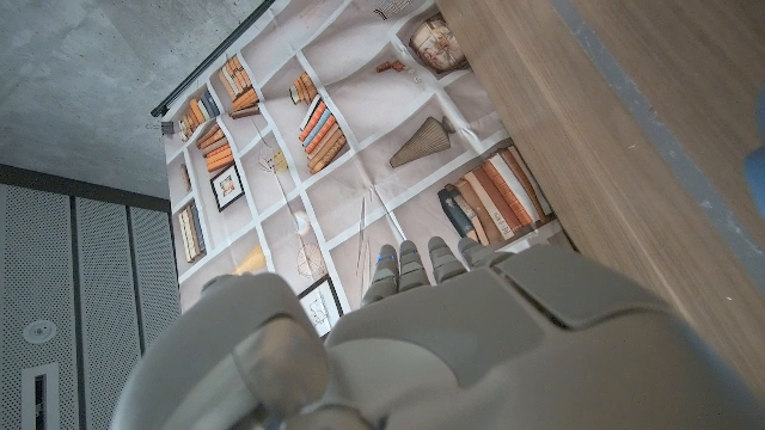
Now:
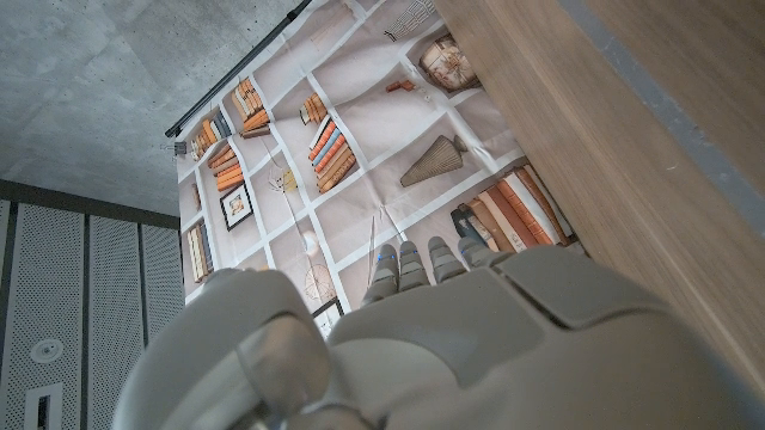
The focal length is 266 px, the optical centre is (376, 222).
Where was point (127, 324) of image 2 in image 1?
[120, 305]
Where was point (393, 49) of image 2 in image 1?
[384, 28]
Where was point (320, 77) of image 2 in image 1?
[310, 55]
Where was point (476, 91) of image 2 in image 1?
[464, 72]
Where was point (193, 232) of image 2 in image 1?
[183, 213]
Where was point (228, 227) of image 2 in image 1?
[220, 208]
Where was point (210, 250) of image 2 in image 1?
[202, 230]
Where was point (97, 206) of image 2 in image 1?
[81, 187]
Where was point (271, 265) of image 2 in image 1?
[264, 245]
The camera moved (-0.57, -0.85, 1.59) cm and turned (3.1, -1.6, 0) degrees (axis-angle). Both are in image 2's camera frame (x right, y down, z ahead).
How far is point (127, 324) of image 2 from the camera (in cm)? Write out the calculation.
Same point in image 1: (120, 305)
Lens distortion: small, but non-square pixels can throw off triangulation
Estimated depth ≈ 111.3 cm
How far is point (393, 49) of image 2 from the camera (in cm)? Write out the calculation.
Same point in image 1: (384, 28)
Lens distortion: small, but non-square pixels can throw off triangulation
Estimated depth ≈ 62.0 cm
